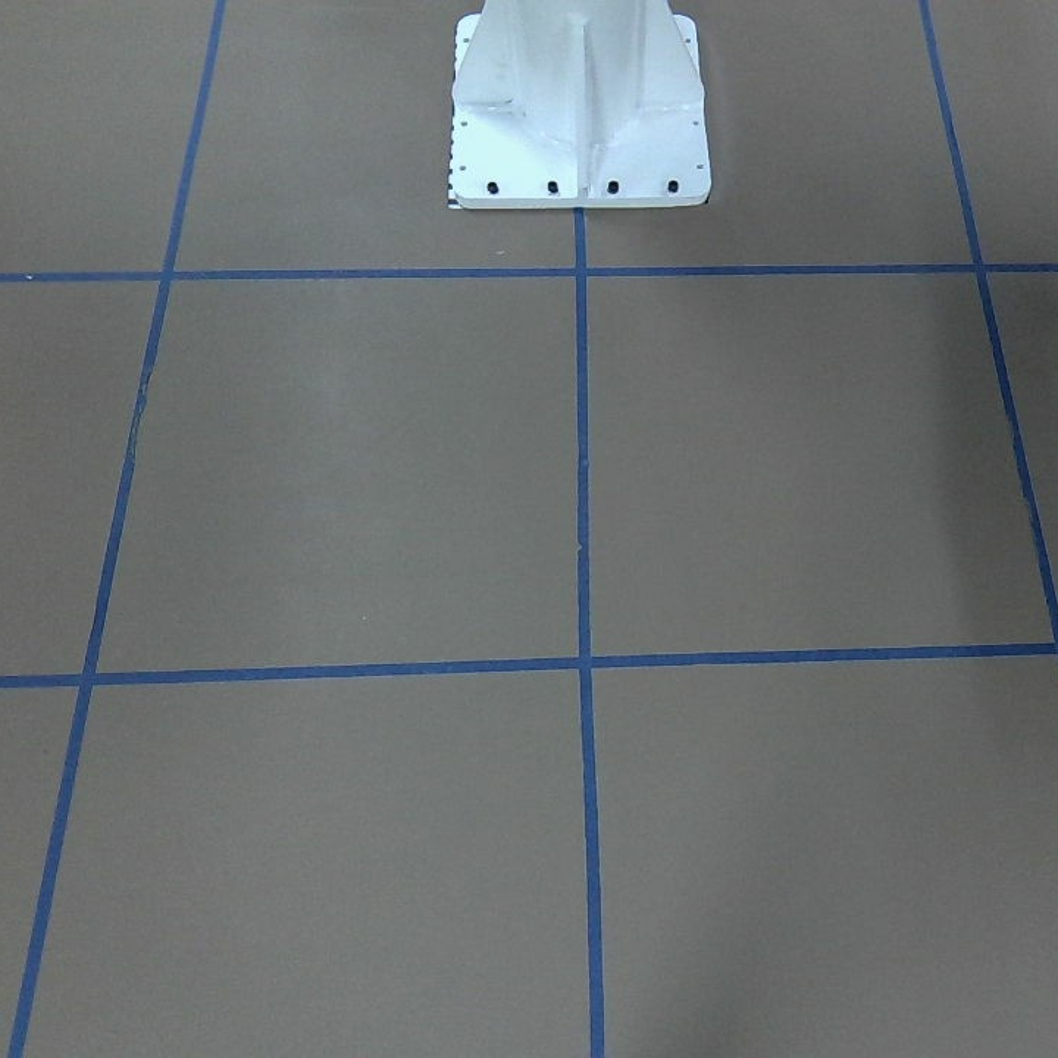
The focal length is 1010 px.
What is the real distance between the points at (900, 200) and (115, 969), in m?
0.98
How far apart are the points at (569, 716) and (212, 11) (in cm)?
89.2
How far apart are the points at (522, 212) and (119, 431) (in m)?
0.43
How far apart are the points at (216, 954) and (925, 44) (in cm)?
113.5
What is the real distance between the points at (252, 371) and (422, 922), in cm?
51.1
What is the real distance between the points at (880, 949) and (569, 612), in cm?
35.5
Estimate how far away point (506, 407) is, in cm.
92.7
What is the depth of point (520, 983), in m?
0.73
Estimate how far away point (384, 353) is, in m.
0.95
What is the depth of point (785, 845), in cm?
78.1
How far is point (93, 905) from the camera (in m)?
0.74
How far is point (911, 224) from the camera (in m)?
1.05
